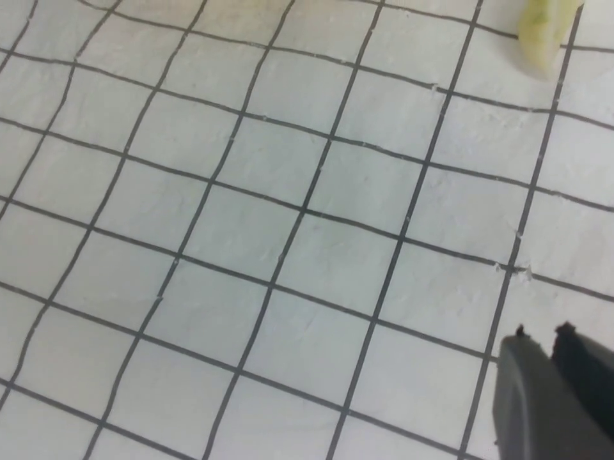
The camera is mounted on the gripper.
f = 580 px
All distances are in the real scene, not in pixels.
Q1. distance between point (132, 134) and point (455, 150)?
A1. 16.7 cm.

Q2. What's the distance from my viewpoint to point (132, 134)?
A2. 30.9 cm.

Q3. If I'm looking through this camera, how far away is point (455, 150)?
A3. 28.2 cm.

Q4. Checking: how far is point (474, 307) from my camera right now?
A4. 25.2 cm.

Q5. the depth at point (100, 304)?
A5. 27.8 cm.

Q6. distance from point (173, 394) to point (100, 304)?
A6. 5.8 cm.

Q7. Distance of point (355, 161) from the lens?
A7. 28.8 cm.

Q8. At what distance from the camera does point (287, 368) appear?
A8. 25.4 cm.

